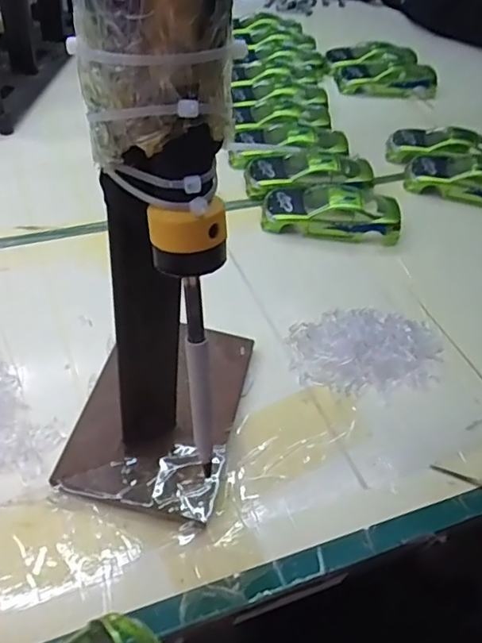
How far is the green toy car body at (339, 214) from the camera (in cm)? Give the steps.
Endpoints: (262, 204), (401, 219)
Physical size ≈ 13.5 cm
Apparent size = √((401 − 262)² + (219 − 204)²) = 140 px
Focal length ≈ 550 px
Distance from the camera = focal length × physical size ÷ apparent size = 550 × 13.5 ÷ 140 = 53.0 cm
